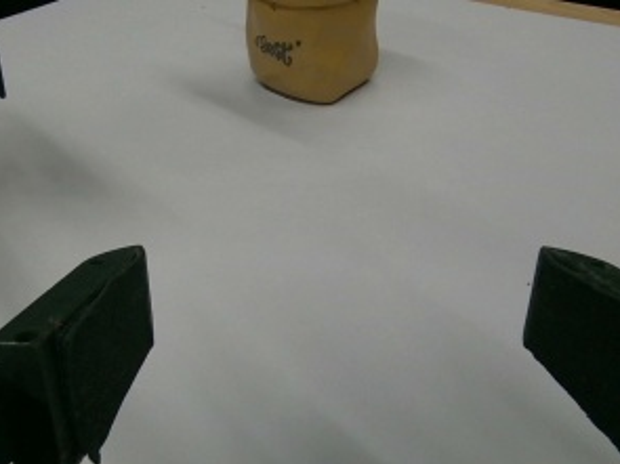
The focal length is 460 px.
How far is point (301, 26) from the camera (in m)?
0.252
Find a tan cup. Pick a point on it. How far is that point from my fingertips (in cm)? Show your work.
Where the fingertips would meet: at (333, 278), depth: about 11.2 cm
Tan cup: at (312, 45), depth: about 25.8 cm
Ahead = object depth - fingertip depth = 25.8 - 11.2 = 14.6 cm
Right of the fingertips: about -0.1 cm
Down from the fingertips: about -12.4 cm
Distance = sqrt(ahead^2 + right^2 + down^2) = sqrt(14.6^2 + (-0.1)^2 + (-12.4)^2) = 19.2 cm
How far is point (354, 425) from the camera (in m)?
0.145
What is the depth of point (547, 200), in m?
0.210
